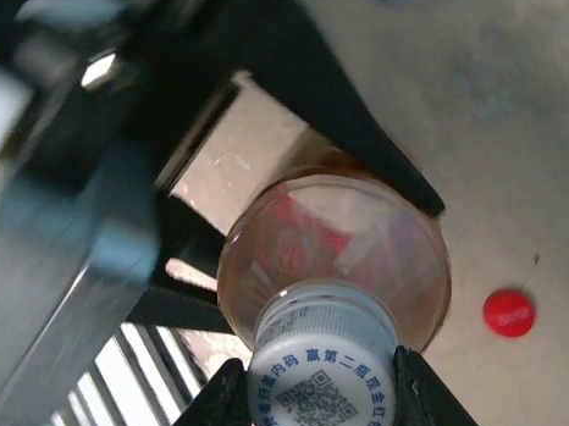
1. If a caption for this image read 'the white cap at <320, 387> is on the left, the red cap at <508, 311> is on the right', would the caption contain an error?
no
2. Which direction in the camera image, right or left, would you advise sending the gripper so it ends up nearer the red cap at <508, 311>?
right
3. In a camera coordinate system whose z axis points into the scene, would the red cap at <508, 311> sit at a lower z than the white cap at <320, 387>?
no
